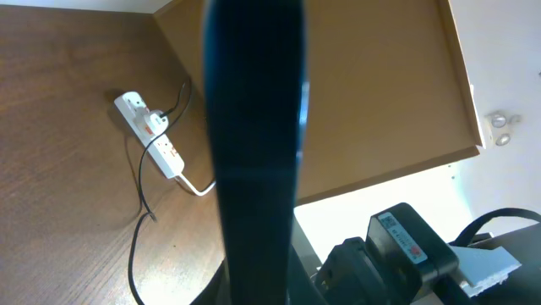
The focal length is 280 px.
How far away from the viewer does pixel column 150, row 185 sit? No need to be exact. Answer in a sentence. It's 57 centimeters away.
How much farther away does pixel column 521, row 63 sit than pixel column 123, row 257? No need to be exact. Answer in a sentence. That's about 173 centimeters.
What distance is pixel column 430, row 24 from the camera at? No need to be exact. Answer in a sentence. I'd estimate 79 centimeters.
